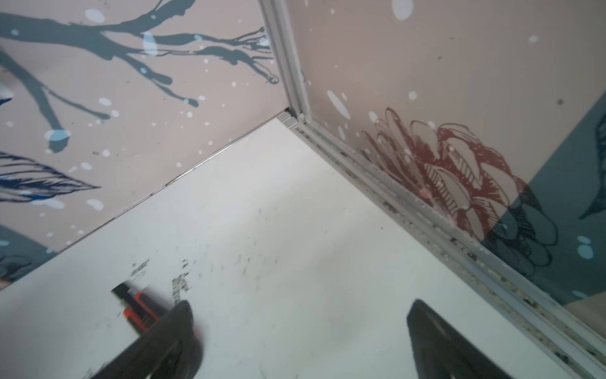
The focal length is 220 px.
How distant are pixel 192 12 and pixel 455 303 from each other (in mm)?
517

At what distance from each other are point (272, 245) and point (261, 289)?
0.055 meters

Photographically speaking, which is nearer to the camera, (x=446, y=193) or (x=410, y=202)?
(x=446, y=193)

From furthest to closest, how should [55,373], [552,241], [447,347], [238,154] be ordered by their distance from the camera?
[238,154]
[55,373]
[552,241]
[447,347]

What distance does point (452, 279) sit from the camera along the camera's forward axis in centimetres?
23.4

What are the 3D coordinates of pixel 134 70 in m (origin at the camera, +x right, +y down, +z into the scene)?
(-0.277, -0.183, 0.351)

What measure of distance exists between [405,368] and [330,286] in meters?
0.095

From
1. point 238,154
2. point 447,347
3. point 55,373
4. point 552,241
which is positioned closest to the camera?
point 447,347

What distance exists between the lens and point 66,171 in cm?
37.6

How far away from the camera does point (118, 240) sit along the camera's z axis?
15.09 inches

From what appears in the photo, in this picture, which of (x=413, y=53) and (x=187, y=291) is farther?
(x=187, y=291)

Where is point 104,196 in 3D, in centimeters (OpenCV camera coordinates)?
(-39.1, 1.2, 42.6)

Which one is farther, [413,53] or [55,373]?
[55,373]

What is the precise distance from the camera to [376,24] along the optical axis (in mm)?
234

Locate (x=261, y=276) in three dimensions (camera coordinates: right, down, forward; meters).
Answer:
(-0.054, 0.106, 0.284)

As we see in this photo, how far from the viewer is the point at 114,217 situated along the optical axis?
450 mm

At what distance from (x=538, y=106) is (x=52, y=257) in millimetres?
743

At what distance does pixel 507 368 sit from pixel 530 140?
17.9 cm

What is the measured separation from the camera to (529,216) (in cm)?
21.3

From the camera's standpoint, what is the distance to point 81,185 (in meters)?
0.398

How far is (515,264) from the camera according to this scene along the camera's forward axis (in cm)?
25.9

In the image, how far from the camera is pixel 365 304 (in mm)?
239

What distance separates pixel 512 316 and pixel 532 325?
2.0 cm
